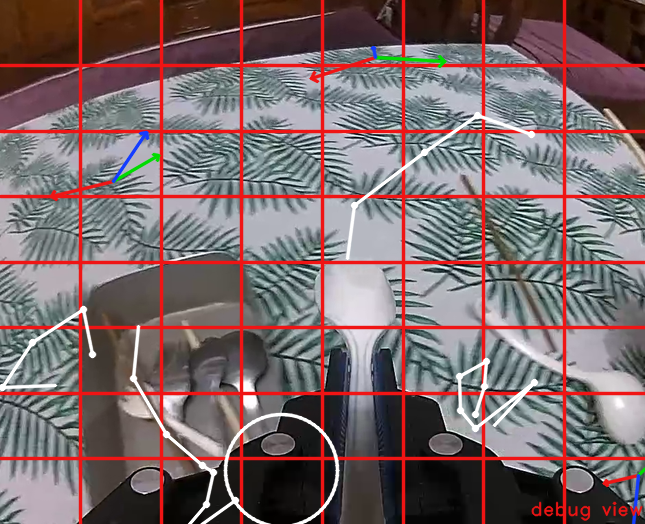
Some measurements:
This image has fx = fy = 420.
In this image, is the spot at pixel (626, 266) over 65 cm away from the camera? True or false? False.
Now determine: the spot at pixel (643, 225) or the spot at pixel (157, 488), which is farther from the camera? The spot at pixel (643, 225).
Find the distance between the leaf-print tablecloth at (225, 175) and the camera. Approximately 43.2 cm.
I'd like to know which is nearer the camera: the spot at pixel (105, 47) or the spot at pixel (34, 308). The spot at pixel (34, 308).
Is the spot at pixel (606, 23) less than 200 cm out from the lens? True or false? True.
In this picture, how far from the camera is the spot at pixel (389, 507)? Approximately 6.8 cm.
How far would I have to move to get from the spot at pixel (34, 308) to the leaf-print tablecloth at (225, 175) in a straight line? Approximately 23.8 cm.
